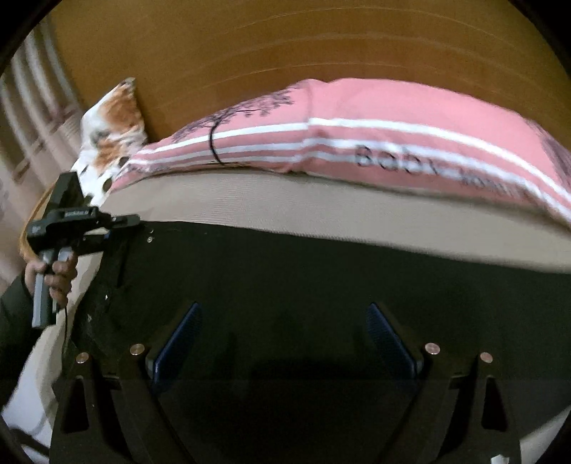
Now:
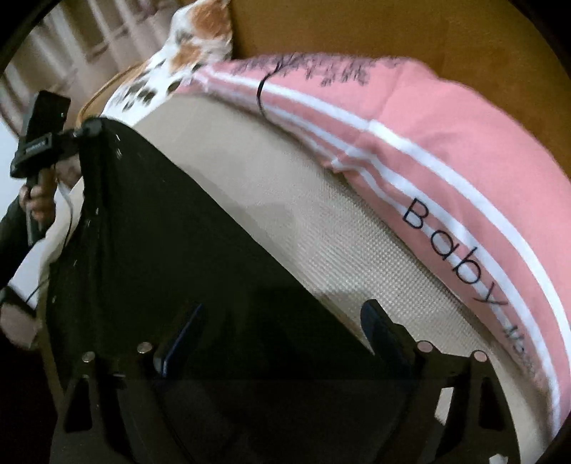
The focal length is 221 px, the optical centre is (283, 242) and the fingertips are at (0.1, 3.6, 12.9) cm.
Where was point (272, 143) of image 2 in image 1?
[232, 179]
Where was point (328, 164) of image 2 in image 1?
[288, 166]
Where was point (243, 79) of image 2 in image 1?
[189, 141]
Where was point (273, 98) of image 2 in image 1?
[226, 141]
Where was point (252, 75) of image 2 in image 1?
[196, 134]
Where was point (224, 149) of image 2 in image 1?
[196, 199]
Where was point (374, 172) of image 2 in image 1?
[326, 148]
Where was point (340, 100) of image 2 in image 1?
[281, 119]
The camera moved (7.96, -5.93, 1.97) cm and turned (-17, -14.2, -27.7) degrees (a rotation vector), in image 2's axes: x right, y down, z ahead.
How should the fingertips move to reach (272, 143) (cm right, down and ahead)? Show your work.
Same point in image 1: (232, 179)
Lens distortion: small
With the camera's turn undone = (232, 179) rotated by (17, 14.2, 27.7) degrees = (340, 96)
Parallax in x = 340 − 272 = 68 px
Pixels from centre = 340 − 283 = 57 px
Depth = (focal length × move right − pixels from centre × move ahead) / parallax = (221 × 7.96 − 57 × 1.97) / 68 = (1759.16 − 112.29) / 68 = 1646.87 / 68 = 24.2 cm
Right of the camera ≈ -1.3 cm
Down from the camera ≈ -11.8 cm
Offset = (right, down, depth) − fingertips = (-1.3, -11.8, 24.2) − (0.1, 3.6, 12.9) = (-1.4, -15.4, 11.3) cm
Would the fingertips close on that exact spot? no
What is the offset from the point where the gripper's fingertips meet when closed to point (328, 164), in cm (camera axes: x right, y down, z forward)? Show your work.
Same point in image 1: (288, 166)
Lens distortion: small
With the camera's turn undone = (288, 166) rotated by (17, 14.2, 27.7) degrees = (410, 105)
Parallax in x = 410 − 328 = 82 px
Pixels from centre = 410 − 283 = 127 px
Depth = (focal length × move right − pixels from centre × move ahead) / parallax = (221 × 7.96 − 127 × 1.97) / 82 = (1759.16 − 250.19) / 82 = 1508.97 / 82 = 18.4 cm
Right of the camera ≈ 4.0 cm
Down from the camera ≈ -6.9 cm
Offset = (right, down, depth) − fingertips = (4.0, -6.9, 18.4) − (0.1, 3.6, 12.9) = (3.9, -10.5, 5.5) cm
Would the fingertips close on that exact spot? no
